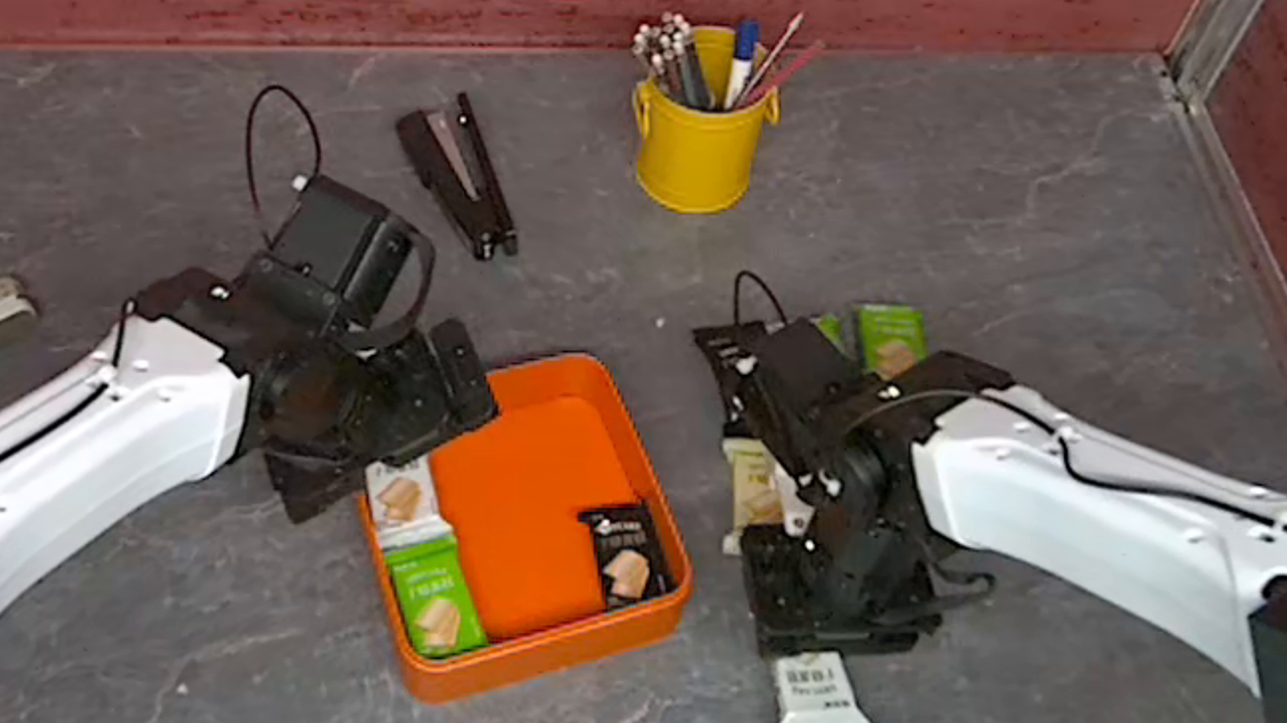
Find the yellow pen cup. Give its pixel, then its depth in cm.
(696, 160), 111.3 cm
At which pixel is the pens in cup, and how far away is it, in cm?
(730, 62), 109.7 cm
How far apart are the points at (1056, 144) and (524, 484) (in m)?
0.557
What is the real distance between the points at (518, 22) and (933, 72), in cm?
35.8
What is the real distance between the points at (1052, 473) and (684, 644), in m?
0.384
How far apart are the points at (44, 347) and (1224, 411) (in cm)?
85.0
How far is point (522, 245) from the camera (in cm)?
109.7
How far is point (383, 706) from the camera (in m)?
0.883
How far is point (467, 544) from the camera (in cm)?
95.7
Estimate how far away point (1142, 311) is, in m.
1.081
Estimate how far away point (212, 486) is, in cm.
97.8
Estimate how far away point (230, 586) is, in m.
0.933
